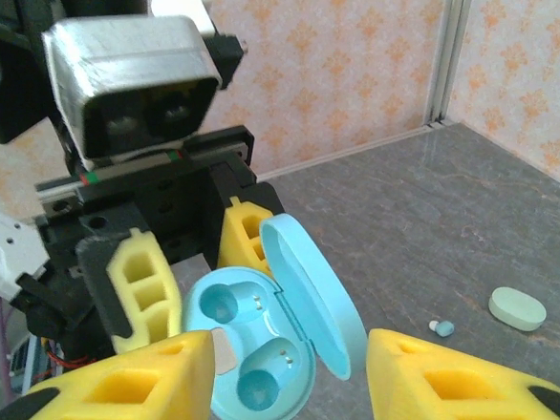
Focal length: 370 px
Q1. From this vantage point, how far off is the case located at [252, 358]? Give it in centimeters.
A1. ~12.9cm

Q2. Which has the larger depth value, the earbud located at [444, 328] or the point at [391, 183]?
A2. The point at [391, 183]

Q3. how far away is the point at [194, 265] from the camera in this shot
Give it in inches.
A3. ~22.4in

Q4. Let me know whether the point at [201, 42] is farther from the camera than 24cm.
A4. Nope

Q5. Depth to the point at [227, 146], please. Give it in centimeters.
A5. ~18.6cm

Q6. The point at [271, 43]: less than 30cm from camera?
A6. Nope

